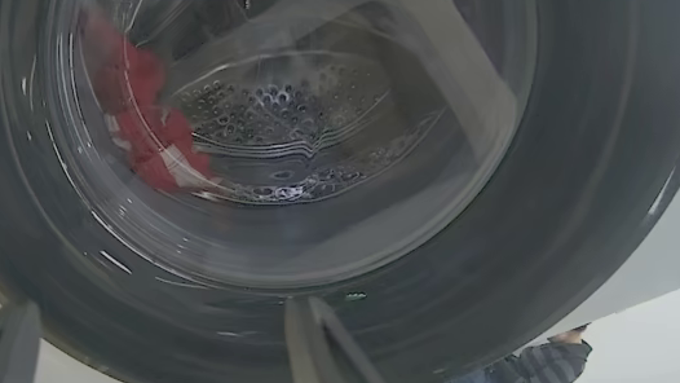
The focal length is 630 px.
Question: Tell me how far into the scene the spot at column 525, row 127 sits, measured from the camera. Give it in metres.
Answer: Around 0.417 metres.

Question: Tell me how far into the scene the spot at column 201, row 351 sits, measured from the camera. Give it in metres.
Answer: Around 0.432 metres.

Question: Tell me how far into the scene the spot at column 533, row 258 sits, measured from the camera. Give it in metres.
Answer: Around 0.429 metres.

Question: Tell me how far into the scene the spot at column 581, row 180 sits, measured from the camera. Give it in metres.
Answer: Around 0.408 metres.

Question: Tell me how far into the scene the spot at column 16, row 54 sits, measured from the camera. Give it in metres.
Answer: Around 0.370 metres.

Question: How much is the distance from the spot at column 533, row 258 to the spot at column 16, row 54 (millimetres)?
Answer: Looks like 345 millimetres.

